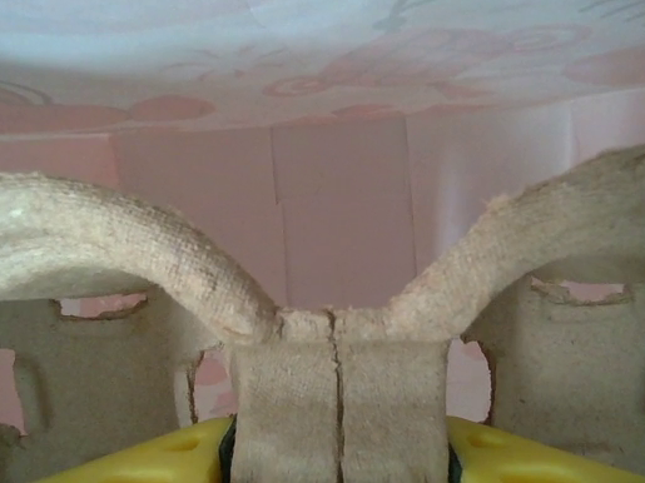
The 3D distance between the brown pulp cup carrier at (80, 243) and pixel (456, 198) comes to 191 mm.
The z-distance from the camera to the brown pulp cup carrier at (80, 243) is 63 mm.
The distance from the camera to pixel (74, 379) is 94 mm.
Between pixel (208, 197) and pixel (640, 269), the lens is nearest to pixel (640, 269).
Pixel (456, 198) has a depth from the camera of 228 mm.
The distance between the lens and pixel (177, 339) is 89 mm.
Of the two, pixel (34, 259) and pixel (228, 184), the farther is pixel (228, 184).
